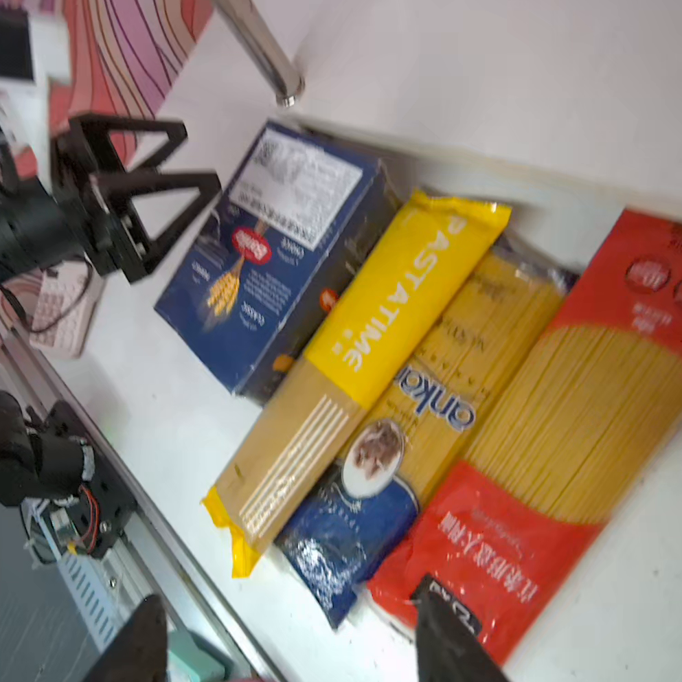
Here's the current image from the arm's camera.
- Where's the yellow PASTATIME spaghetti pack seen at 435,243 relative to you, gripper frame, all three ways? In inches, please. No need to be exact.
- Right 4 inches, up 0 inches and forward 11 inches
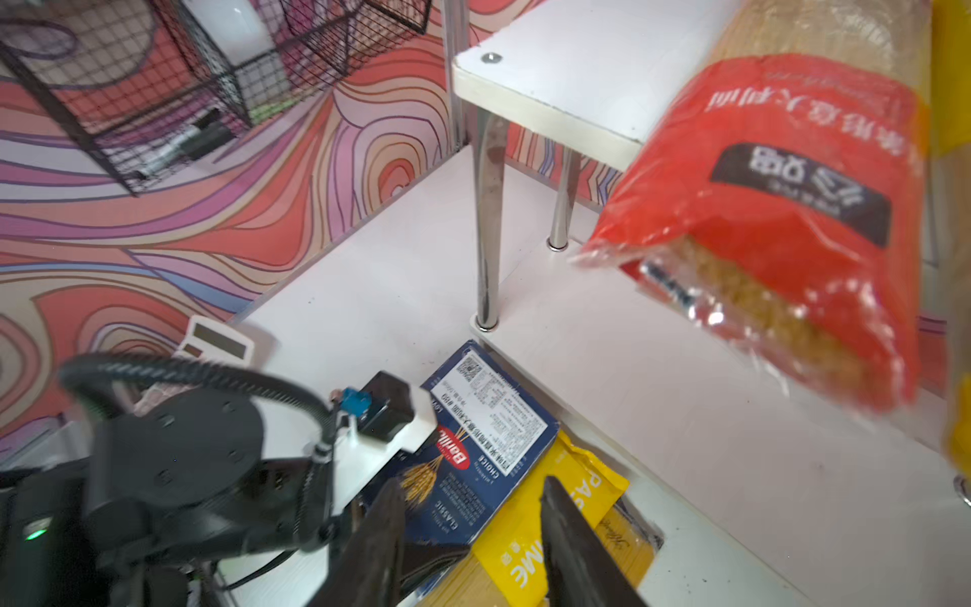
- Where's the yellow PASTATIME bag seen at 507,549 relative to you, gripper frame, all three ways? In inches, please. No need to be exact.
- Right 1 inch, down 10 inches and forward 5 inches
